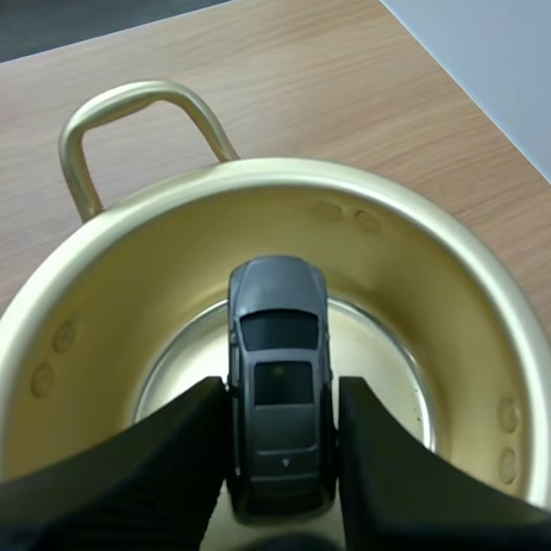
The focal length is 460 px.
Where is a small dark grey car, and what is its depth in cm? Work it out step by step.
Pixel: (281, 390)
Edges: (282, 256), (282, 515)
Span in pixels = 515 - 256 = 259 px
Actual span ≈ 6.3 cm
Depth = focal length · actual span / span in pixels = 460 · 6.3 / 259 = 11.2 cm
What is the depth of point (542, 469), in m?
0.123
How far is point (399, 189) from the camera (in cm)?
16.0
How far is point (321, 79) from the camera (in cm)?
28.5
